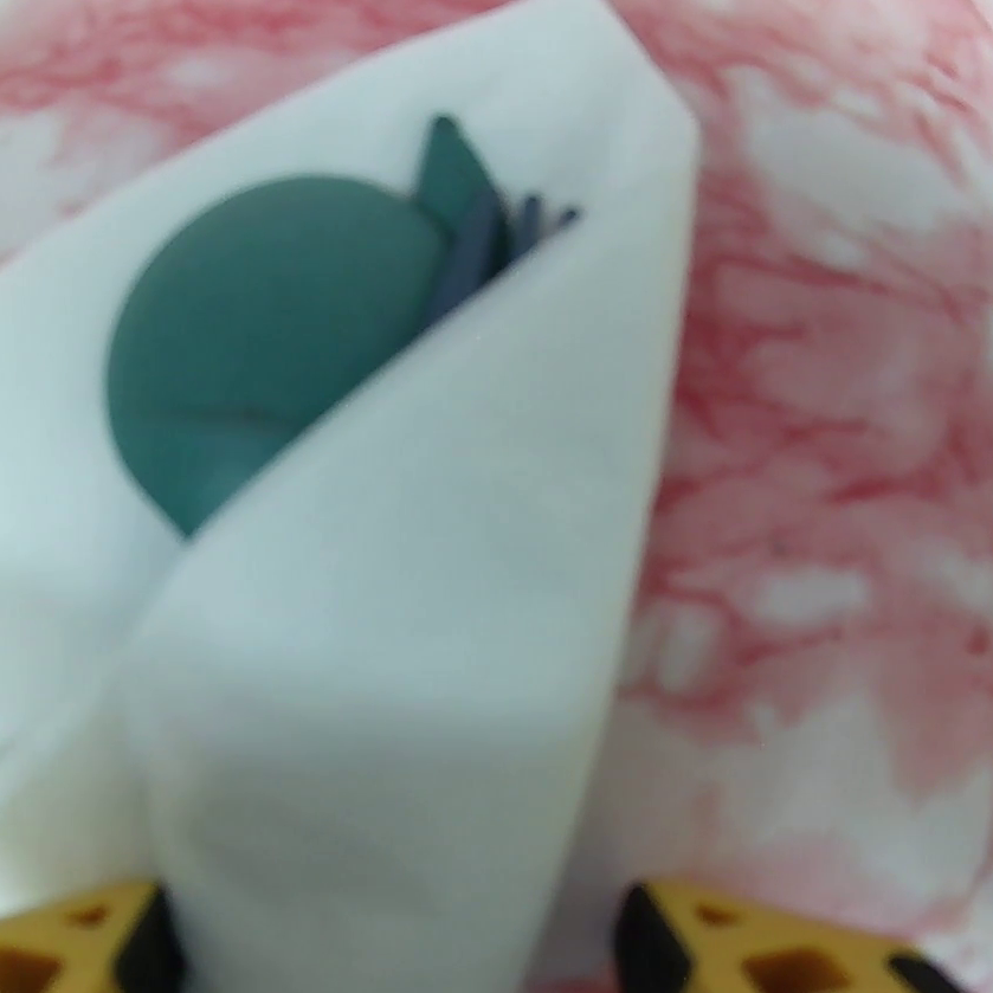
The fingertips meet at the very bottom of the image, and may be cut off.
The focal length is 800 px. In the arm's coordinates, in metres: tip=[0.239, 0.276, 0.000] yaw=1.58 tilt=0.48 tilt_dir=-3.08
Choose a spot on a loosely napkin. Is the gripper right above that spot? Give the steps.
Loosely napkin: pixel (328, 713)
Going straight down, the gripper lands at: (423, 936)
Error right in the picture ≈ -0.010 m
Error up in the picture ≈ 0.033 m
Picture right, in the arm's axes = (cos(yaw), sin(yaw)) = (cos(1.58), sin(1.58)) = (-0.009, 1.000)
Picture up, in the arm's axes = (-sin(yaw), cos(yaw)) = (-1.000, -0.009)
Move = error right × picture right + error up × picture up = -0.010 × (-0.009, 1.000) + 0.033 × (-1.000, -0.009) = (-0.033, -0.010) m
Target = tip + move = (0.239, 0.276) + (-0.033, -0.010) = (0.206, 0.266) m
Distance to move = √((-0.033)² + (-0.010)²) = 0.034 m
Lined up (within 0.02 m)? 0.034 ≥ 0.02, so no
